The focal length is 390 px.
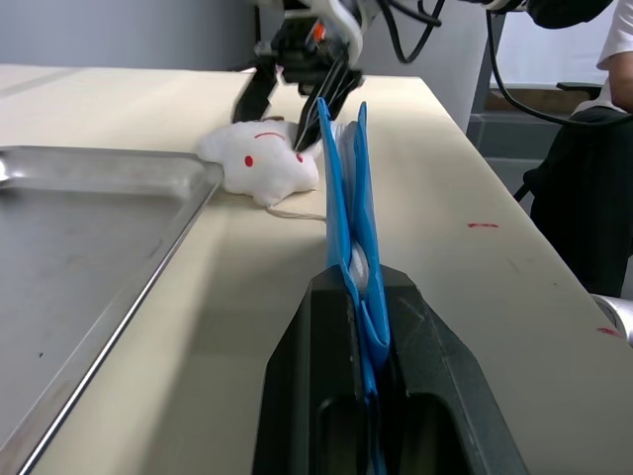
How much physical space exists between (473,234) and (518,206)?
0.058 meters

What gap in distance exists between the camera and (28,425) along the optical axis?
131 mm

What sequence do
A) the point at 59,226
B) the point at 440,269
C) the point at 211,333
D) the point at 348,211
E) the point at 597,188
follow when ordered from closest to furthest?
the point at 348,211 < the point at 211,333 < the point at 440,269 < the point at 59,226 < the point at 597,188

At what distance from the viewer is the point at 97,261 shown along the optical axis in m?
0.224

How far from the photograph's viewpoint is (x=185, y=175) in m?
0.290

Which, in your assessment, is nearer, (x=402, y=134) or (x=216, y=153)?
(x=216, y=153)

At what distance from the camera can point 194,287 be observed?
202mm

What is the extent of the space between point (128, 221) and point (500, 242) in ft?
0.799

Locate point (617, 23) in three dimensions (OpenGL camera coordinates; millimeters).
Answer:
(708, 510, -907)

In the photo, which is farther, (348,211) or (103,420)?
(103,420)

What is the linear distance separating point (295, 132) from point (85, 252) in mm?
157

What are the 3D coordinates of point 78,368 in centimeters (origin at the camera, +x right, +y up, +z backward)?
(-9.4, -5.1, -15.0)

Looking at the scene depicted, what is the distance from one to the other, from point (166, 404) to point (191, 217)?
0.125 meters

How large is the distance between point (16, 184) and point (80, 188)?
55 millimetres

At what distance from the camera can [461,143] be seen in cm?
38.4

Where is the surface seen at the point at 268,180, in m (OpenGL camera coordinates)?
(-0.034, 0.040, -0.268)

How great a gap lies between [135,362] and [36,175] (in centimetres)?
23.4

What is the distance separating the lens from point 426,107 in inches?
19.67

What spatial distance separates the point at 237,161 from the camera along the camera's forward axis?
0.872 feet

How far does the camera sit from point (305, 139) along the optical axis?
0.892 ft

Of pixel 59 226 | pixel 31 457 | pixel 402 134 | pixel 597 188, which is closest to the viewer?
pixel 31 457

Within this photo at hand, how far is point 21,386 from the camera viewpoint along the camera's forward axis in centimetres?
15.4

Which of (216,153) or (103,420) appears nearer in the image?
(103,420)
